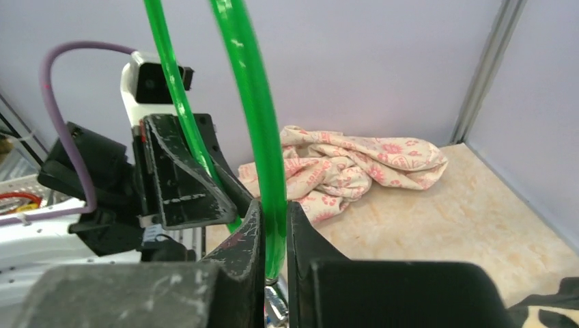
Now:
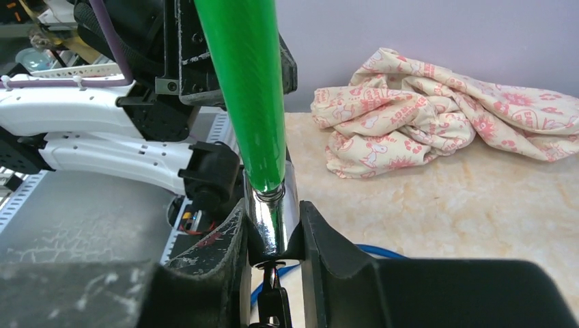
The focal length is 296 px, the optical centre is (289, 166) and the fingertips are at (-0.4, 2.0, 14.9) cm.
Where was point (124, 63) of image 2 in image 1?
[94, 201]
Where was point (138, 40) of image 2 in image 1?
[103, 180]
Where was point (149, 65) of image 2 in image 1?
[111, 198]
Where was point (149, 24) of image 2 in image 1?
[111, 166]
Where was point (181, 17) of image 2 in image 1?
[157, 171]
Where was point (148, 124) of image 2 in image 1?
[103, 243]
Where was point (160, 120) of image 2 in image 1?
[116, 237]
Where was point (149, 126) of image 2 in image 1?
[103, 244]
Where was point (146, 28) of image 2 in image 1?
[109, 169]
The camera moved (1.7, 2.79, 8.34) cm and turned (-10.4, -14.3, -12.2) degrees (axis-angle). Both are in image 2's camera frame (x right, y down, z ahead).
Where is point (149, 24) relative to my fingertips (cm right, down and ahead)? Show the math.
Match in image 1: (111, 166)
Lens distortion: small
With the camera's turn undone = (111, 166) rotated by (10.4, 14.3, 12.2) degrees = (206, 87)
Parallax in y = 87 - 24 = 63 px
Pixels from centre = 87 - 166 = -79 px
Depth = (focal length * move down - pixels from centre * move ahead) / parallax = (296 * 2.79 - (-79) * 8.34) / 63 = (825.84 - (-658.86)) / 63 = 1484.7 / 63 = 23.6 cm
Right of the camera ~ -11.3 cm
Down from the camera ~ -11.3 cm
From the fingertips = (right, down, depth) - fingertips = (-11.3, -11.3, 23.6) - (-0.4, 2.0, 14.9) = (-10.9, -13.3, 8.7) cm
Would closing now pinch that exact spot? no
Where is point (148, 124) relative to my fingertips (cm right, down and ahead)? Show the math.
Match in image 1: (103, 243)
Lens distortion: small
With the camera's turn undone = (103, 243) rotated by (10.4, 14.3, 12.2) degrees = (191, 154)
Parallax in x = 191 - 148 = 43 px
Pixels from centre = 191 - 289 = -98 px
Depth = (focal length * move right - pixels from centre * move ahead) / parallax = (296 * 1.7 - (-98) * 8.34) / 43 = (503.2 - (-817.32)) / 43 = 1320.52 / 43 = 30.7 cm
Right of the camera ~ -14.8 cm
Down from the camera ~ -4.3 cm
From the fingertips = (right, down, depth) - fingertips = (-14.8, -4.3, 30.7) - (-0.4, 2.0, 14.9) = (-14.4, -6.3, 15.8) cm
Would closing now pinch that exact spot? no
